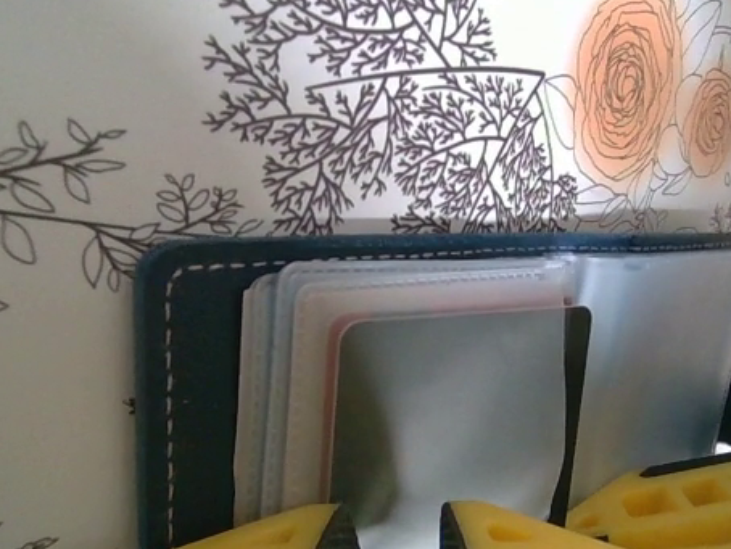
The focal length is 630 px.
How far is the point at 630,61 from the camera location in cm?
12.9

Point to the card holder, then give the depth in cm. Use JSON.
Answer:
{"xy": [189, 396], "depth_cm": 8.0}

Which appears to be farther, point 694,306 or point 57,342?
point 694,306

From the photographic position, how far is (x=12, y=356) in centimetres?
6.9

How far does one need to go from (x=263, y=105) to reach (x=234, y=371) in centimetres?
3.4

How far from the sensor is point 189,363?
7.9 centimetres

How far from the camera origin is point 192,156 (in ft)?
0.252

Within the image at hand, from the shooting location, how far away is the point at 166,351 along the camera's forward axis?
0.077m

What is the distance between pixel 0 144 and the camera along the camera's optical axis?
6.4cm

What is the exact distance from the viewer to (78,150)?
6.9 cm

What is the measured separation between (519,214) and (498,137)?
1.6 centimetres

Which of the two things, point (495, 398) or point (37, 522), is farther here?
point (495, 398)

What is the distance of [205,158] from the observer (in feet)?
0.256

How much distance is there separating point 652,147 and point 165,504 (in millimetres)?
124

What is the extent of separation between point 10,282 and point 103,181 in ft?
0.048

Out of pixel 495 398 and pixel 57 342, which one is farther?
pixel 495 398

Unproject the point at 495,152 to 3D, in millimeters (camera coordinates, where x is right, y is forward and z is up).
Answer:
(23, 109, 21)

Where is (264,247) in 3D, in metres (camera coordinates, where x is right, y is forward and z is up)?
(-0.013, 0.082, 0.004)
